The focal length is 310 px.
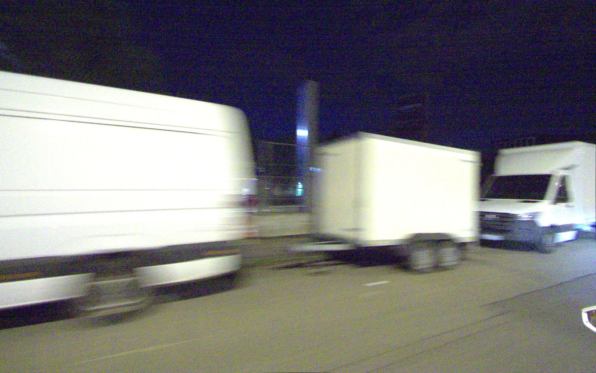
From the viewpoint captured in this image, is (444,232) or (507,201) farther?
(507,201)

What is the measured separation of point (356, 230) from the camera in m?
5.40

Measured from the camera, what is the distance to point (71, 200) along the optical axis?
3154 mm

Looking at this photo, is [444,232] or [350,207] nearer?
[350,207]

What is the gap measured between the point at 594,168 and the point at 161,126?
479 inches

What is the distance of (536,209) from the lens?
791 centimetres

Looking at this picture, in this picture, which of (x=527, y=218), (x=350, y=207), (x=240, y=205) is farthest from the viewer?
(x=527, y=218)

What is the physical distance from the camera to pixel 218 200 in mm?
3929

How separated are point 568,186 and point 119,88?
11.3 meters

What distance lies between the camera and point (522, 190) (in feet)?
32.1

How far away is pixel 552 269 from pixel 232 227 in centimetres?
649

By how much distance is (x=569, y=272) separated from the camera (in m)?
6.04

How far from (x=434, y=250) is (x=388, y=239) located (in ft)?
3.78

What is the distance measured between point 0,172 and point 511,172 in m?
11.2

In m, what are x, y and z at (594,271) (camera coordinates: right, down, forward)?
(5.89, 1.59, 6.12)

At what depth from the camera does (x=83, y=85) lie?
3405 millimetres

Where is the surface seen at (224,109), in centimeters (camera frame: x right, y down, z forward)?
(-104, -103, 417)

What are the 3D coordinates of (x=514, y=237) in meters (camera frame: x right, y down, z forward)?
(5.54, 1.21, 7.89)

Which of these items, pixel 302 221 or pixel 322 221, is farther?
pixel 302 221

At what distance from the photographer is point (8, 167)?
2.95 m

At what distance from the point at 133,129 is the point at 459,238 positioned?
20.8 ft

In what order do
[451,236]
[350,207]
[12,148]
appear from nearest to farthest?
[12,148] → [350,207] → [451,236]

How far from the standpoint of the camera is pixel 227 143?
162 inches
